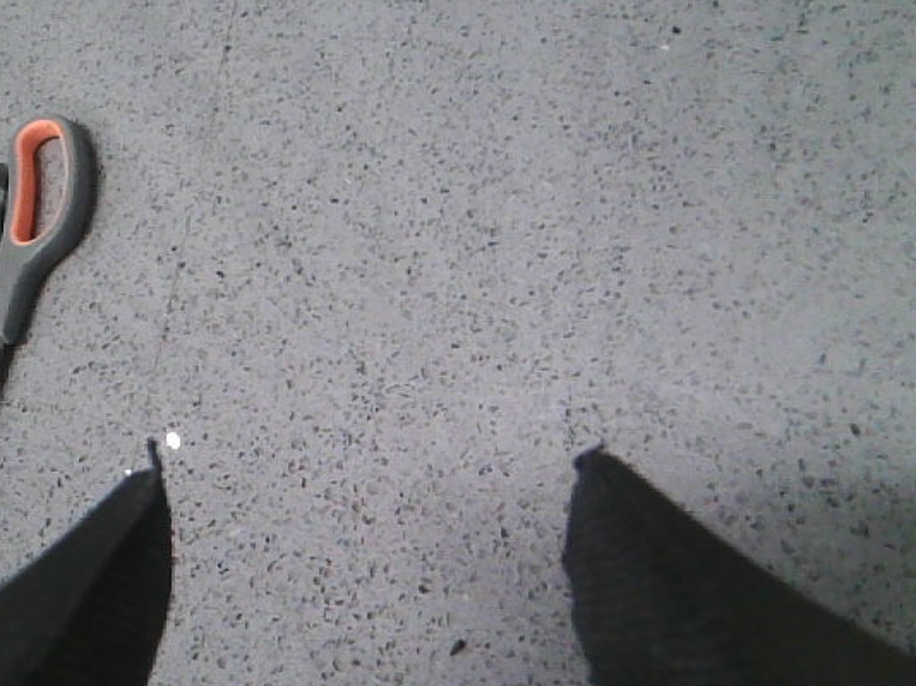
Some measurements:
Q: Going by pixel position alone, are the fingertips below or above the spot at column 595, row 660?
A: above
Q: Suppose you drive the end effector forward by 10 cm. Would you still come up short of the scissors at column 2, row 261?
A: yes
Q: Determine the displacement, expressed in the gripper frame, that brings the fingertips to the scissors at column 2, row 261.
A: left: 141 mm, down: 31 mm, forward: 214 mm
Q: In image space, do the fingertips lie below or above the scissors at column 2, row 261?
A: below
